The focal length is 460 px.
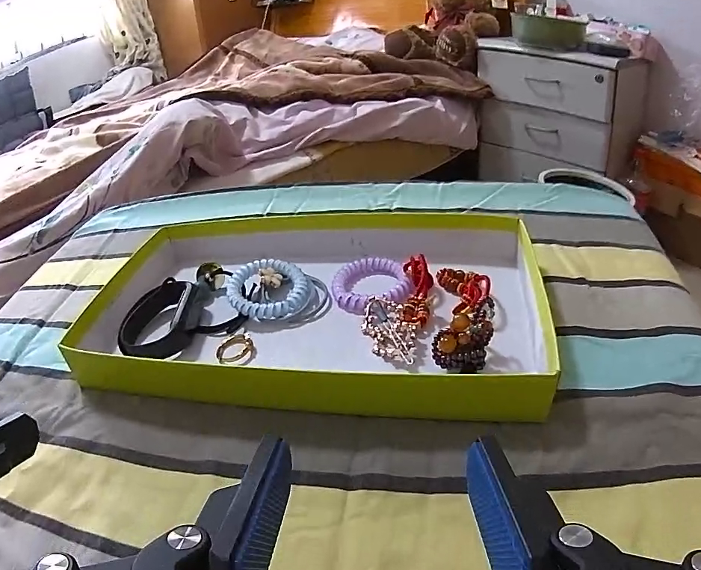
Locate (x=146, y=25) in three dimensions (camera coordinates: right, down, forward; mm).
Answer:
(-1263, -1628, 2320)

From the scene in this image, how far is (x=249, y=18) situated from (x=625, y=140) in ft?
6.512

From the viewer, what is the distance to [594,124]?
0.995 metres

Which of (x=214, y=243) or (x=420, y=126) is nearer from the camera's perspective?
(x=214, y=243)

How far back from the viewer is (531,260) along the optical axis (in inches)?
10.32

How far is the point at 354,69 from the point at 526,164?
1.869 ft

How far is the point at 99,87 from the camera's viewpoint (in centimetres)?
236.5

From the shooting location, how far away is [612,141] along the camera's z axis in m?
1.011

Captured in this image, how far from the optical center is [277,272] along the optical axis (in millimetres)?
312

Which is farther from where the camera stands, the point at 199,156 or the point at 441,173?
the point at 441,173

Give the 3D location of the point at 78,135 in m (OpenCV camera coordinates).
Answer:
(-0.973, -0.558, 1.380)

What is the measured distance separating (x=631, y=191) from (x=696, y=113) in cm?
40.3

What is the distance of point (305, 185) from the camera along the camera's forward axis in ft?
1.471

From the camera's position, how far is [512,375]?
0.185m

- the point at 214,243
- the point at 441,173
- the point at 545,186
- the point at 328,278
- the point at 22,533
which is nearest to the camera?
the point at 22,533

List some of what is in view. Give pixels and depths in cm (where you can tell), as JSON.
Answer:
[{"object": "lime-green tray", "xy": [303, 396], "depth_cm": 21.4}, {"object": "purple coil hair tie", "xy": [371, 284]}, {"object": "blue coil hair tie", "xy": [267, 288]}, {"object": "bead bracelet", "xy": [461, 347]}, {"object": "gold ring", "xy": [235, 347]}, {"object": "black wristband", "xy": [158, 322]}]

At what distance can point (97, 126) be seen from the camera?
1355 mm

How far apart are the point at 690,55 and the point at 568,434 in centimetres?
148.8
